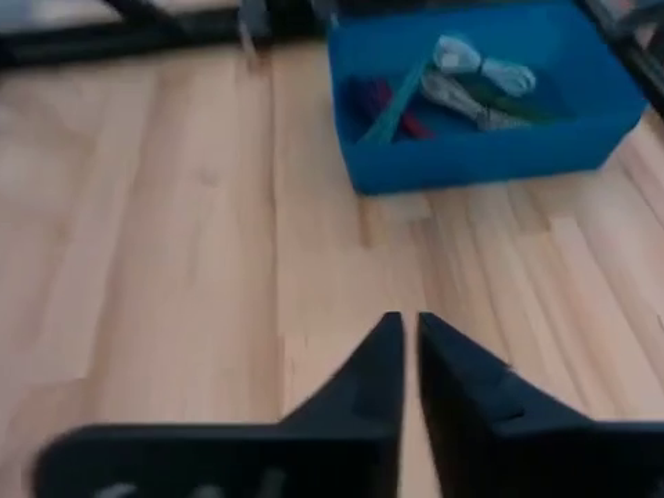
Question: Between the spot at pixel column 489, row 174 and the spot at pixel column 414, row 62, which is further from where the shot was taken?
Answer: Farther: the spot at pixel column 414, row 62

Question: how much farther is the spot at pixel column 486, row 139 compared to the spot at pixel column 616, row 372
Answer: Close to 5.8 cm.

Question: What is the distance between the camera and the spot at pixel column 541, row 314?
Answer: Estimated at 32.2 cm.

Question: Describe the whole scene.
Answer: A blurry view looks down on a pale wooden surface made of joined strips. A blue container holding bundled cords and other colourful items sits towards the top right. Dark gripper fingers show at the bottom, and there are dark bars along the top.

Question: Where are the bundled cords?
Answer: In the blue bin

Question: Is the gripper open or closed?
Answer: The gripper looks closed or nearly closed, with only a narrow gap between its fingers.

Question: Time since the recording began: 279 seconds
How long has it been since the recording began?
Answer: 279 seconds

